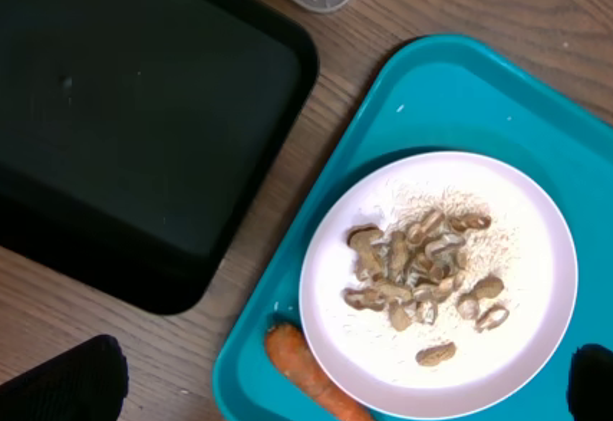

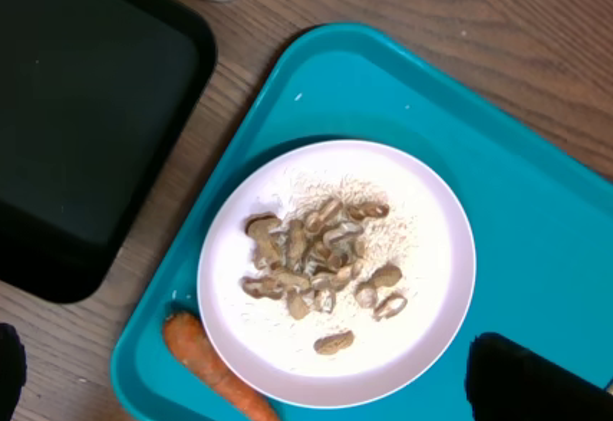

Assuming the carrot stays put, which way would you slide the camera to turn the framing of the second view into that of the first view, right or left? left
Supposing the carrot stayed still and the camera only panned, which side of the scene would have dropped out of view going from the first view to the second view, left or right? left
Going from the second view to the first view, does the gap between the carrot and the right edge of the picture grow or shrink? shrink
